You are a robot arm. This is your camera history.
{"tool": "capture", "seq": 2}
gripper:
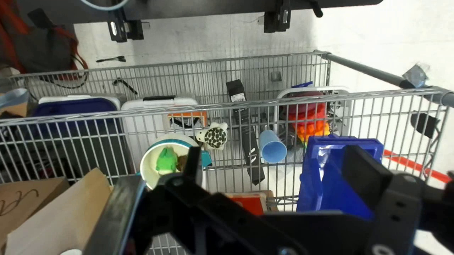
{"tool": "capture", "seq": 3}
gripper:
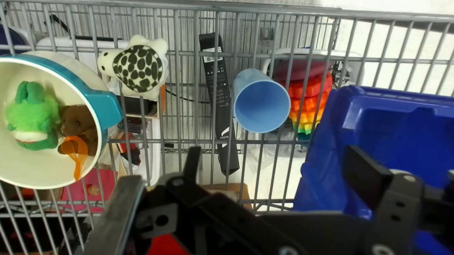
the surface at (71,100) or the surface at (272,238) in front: surface at (272,238)
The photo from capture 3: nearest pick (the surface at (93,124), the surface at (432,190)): surface at (432,190)
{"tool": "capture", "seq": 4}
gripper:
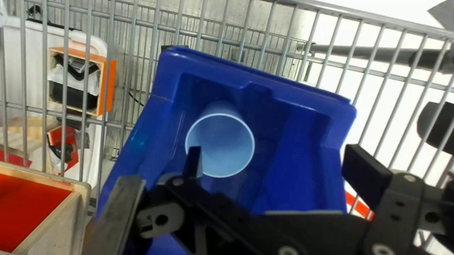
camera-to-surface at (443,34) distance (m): 0.3
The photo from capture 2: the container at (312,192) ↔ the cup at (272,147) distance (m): 0.1
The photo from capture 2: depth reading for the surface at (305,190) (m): 0.5
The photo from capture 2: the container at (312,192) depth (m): 0.5
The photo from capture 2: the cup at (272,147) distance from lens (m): 0.5
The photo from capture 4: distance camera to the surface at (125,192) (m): 0.1
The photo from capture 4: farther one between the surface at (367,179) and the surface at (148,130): surface at (148,130)
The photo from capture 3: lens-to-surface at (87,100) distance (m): 0.2
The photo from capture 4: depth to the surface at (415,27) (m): 0.3
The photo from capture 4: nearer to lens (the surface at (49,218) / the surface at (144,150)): surface at (144,150)
